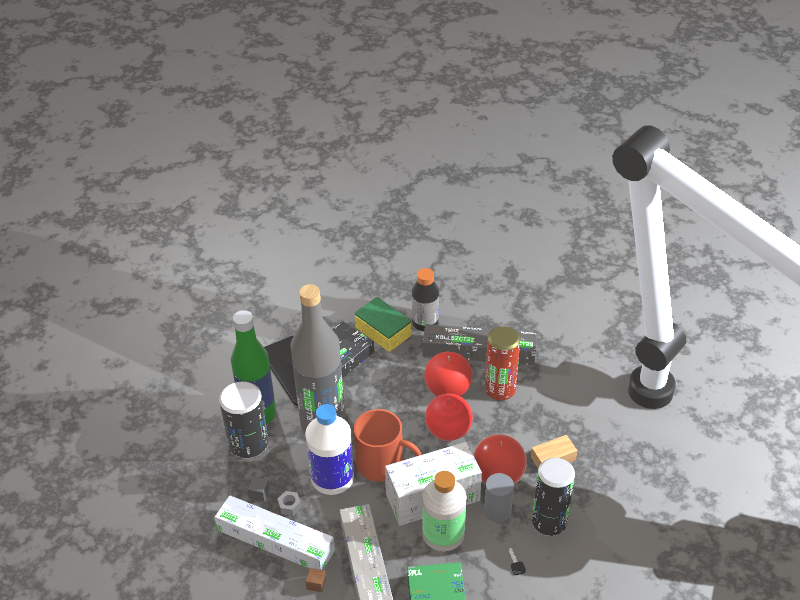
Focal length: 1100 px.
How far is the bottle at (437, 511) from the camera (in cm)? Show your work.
True size ~ 6.3 cm
Endpoints: (422, 511), (465, 511)
Size in the image = 465 - 422 = 43 px
Depth = focal length * true size / size in the image = 1100 * 6.3 / 43 = 161.2 cm
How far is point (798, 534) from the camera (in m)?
1.669
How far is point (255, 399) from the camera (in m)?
1.715
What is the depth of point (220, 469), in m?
1.771
